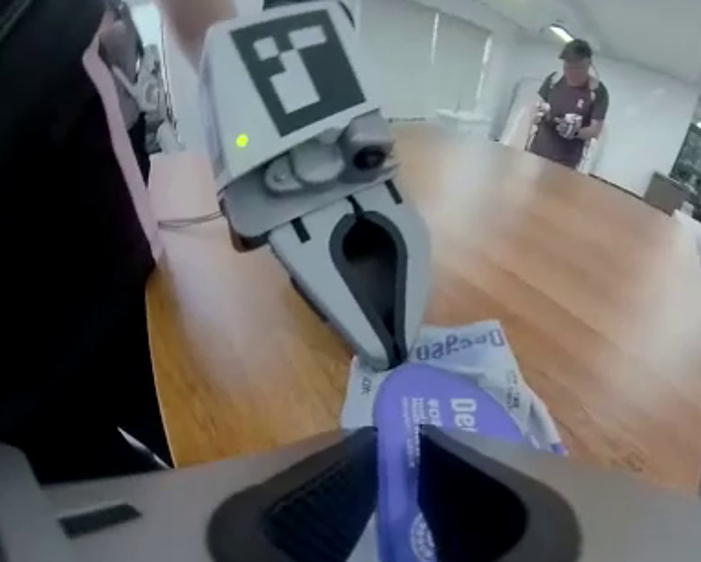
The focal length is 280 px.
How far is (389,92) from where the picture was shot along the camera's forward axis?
13.786 ft

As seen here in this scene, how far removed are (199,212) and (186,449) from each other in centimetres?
34.7

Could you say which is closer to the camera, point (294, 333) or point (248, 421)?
point (248, 421)

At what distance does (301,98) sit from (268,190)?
0.05 meters

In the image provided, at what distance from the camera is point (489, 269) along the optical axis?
0.27 m

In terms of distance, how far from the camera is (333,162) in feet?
0.46

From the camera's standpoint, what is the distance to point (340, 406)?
0.16 meters

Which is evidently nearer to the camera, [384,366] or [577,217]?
[384,366]

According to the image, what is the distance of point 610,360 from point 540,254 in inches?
6.23

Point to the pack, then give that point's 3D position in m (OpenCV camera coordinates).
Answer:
(476, 364), at (0.076, 0.051, 0.153)

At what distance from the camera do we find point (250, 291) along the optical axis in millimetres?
249

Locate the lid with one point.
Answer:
(406,472)

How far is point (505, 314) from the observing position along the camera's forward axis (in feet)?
0.70

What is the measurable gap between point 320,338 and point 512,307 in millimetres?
169

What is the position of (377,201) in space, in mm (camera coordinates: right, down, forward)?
(16, -49, 166)

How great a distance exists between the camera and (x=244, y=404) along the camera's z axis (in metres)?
0.16

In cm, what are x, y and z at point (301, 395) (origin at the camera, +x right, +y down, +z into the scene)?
(-3.2, 7.2, 16.8)

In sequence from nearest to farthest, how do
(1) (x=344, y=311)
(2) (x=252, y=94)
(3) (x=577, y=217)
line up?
(2) (x=252, y=94), (1) (x=344, y=311), (3) (x=577, y=217)

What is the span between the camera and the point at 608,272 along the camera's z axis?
255 millimetres
